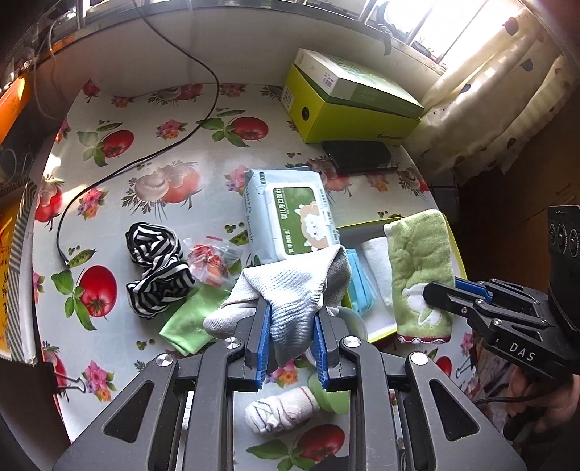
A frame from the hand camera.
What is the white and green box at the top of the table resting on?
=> A yellow-green box.
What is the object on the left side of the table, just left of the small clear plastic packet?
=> It is a bunched-up piece of black and white striped fabric.
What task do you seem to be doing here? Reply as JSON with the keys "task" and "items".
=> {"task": "sorting or putting away small cloth items", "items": ["cloths", "open box"]}
For the log: distance between point (360, 101) and the rolled white sock at (281, 413)?
=> 44.6 cm
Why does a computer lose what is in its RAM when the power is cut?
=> Ordinary RAM is volatile, so it needs constant power to hold its data.
